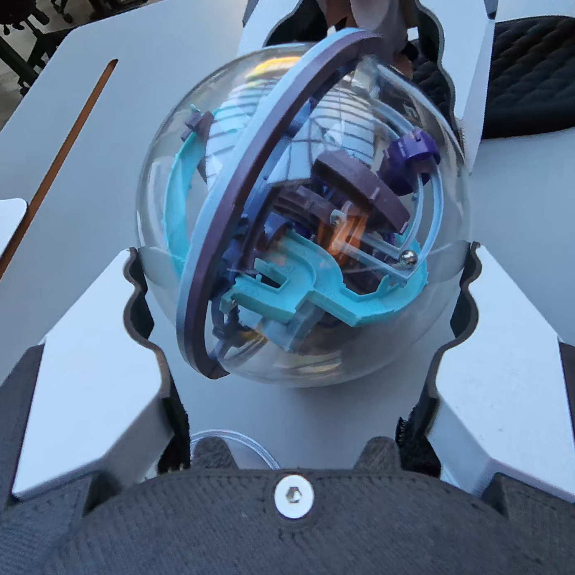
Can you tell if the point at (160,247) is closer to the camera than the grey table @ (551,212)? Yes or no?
Yes.
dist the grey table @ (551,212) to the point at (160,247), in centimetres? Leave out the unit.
25.2
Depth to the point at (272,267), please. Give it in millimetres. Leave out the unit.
100
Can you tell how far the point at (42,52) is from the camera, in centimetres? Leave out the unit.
232.3
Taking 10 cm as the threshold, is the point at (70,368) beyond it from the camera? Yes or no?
No.
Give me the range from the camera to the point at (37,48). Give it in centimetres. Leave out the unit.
229.8
